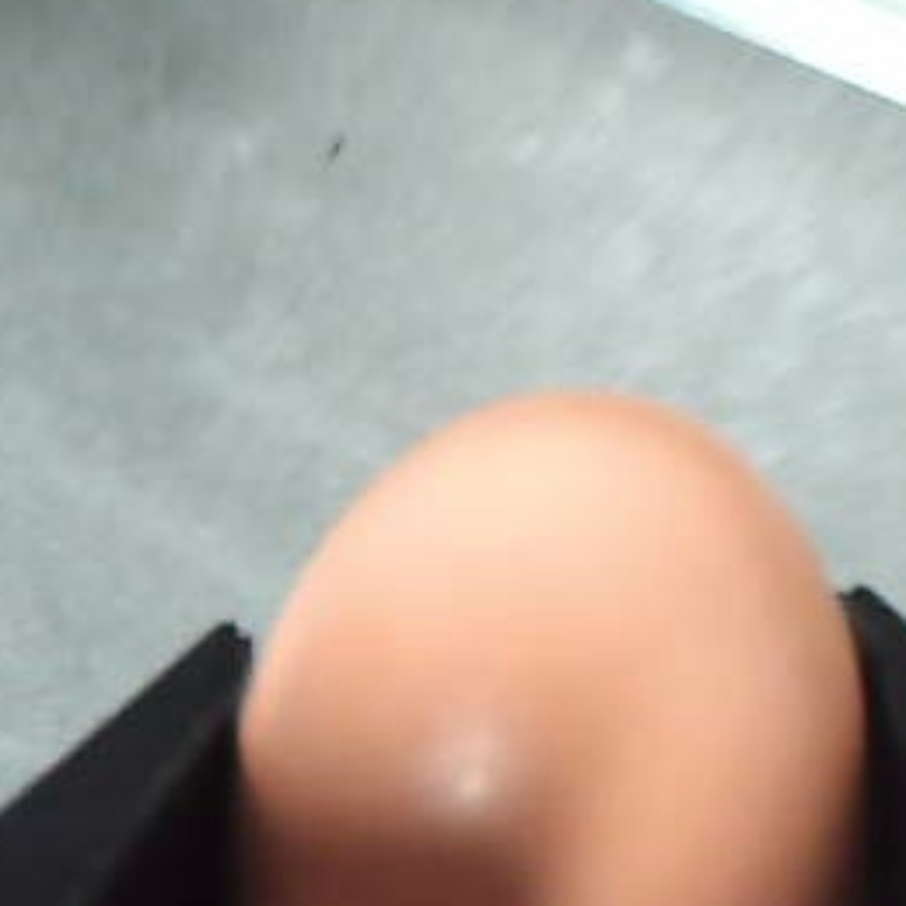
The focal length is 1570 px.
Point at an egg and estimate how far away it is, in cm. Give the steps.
Pixel: (550, 736)
Edges: (239, 759), (862, 759)
Size in pixels = 862 − 239 = 623 px
Physical size ≈ 3.8 cm
Depth = focal length × physical size / size in pixels = 1570 × 3.8 / 623 = 9.6 cm
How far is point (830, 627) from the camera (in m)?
0.10
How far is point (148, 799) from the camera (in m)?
0.09
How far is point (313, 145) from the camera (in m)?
0.34
